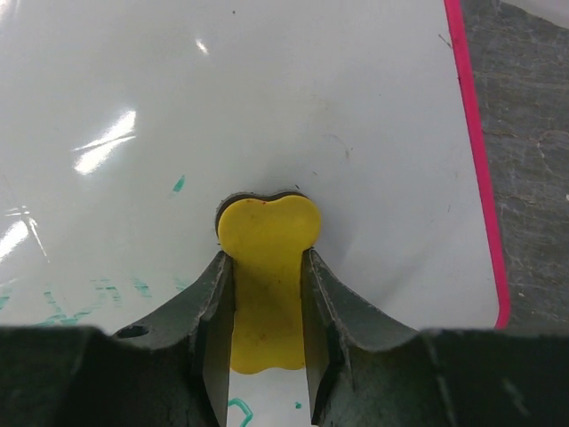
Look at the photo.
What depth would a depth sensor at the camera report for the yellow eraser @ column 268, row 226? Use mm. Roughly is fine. 136mm from the camera.
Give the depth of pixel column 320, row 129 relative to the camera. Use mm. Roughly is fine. Looks like 147mm.
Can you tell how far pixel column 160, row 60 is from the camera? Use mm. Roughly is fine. It's roughly 129mm from the lens.
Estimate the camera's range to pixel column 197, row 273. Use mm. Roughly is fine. Its depth is about 150mm.
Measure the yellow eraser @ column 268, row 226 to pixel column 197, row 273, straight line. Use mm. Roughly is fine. roughly 37mm
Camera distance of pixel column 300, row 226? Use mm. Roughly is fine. 137mm from the camera.
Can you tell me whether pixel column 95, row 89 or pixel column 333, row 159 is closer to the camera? The nearer one is pixel column 95, row 89.
